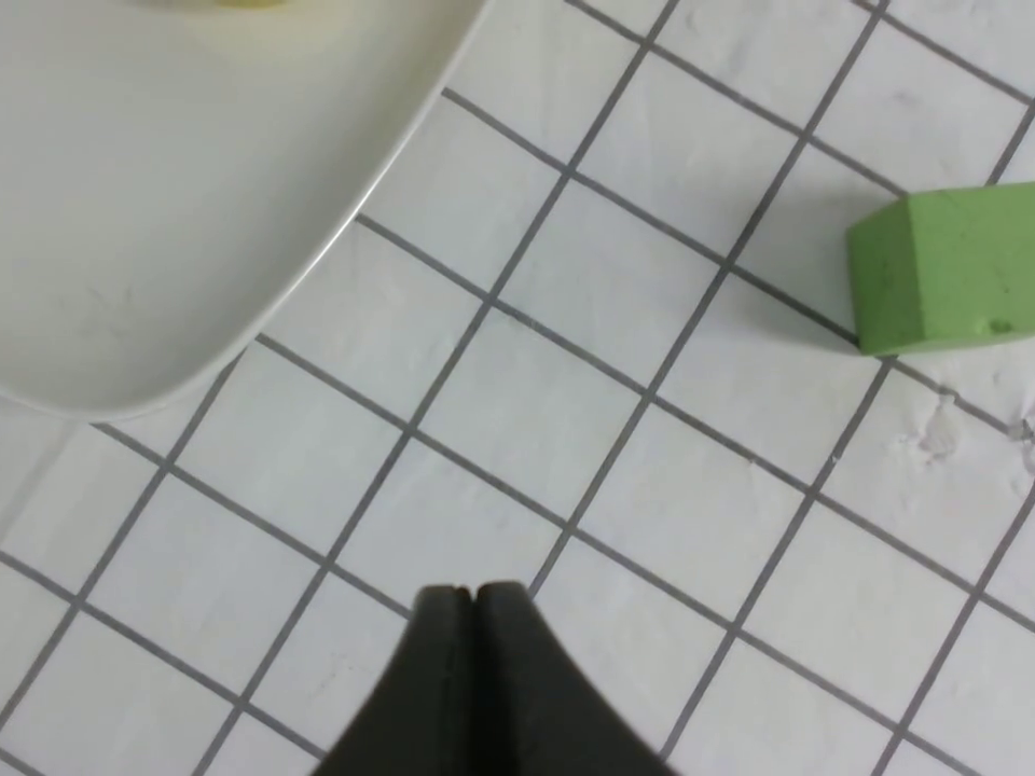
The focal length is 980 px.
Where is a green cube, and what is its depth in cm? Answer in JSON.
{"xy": [956, 254], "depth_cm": 22.2}
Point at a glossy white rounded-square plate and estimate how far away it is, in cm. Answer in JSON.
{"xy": [51, 179], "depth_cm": 25.0}
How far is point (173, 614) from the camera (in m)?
0.250
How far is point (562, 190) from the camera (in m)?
0.260
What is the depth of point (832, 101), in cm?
26.2
